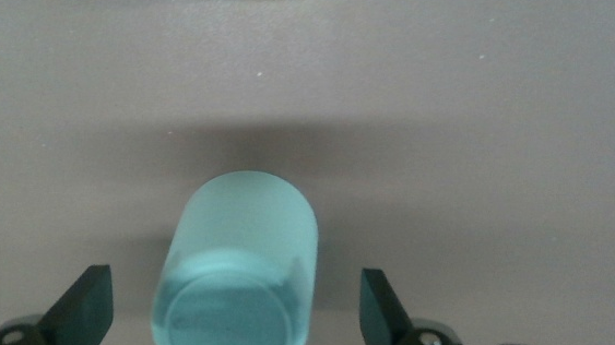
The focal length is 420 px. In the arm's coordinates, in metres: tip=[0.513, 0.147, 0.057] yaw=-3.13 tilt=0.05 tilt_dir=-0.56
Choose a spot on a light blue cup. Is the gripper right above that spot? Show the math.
Light blue cup: at (233, 302)
Spot straight below the gripper: (240, 278)
Offset right in the picture ≈ 0.000 m
Offset up in the picture ≈ 0.003 m
Picture right, in the arm's axes = (cos(yaw), sin(yaw)) = (cos(-3.13), sin(-3.13)) = (-1.000, -0.012)
Picture up, in the arm's axes = (-sin(yaw), cos(yaw)) = (0.012, -1.000)
Move = offset right · picture right + offset up · picture up = 0.000 · (-1.000, -0.012) + 0.003 · (0.012, -1.000) = (0.000, -0.003) m
Target = tip + move = (0.513, 0.147) + (0.000, -0.003) = (0.513, 0.144) m
Length of the move = √(0.000² + (-0.003)²) = 0.003 m
Lined up (within 0.02 m)? 0.003 < 0.02, so yes
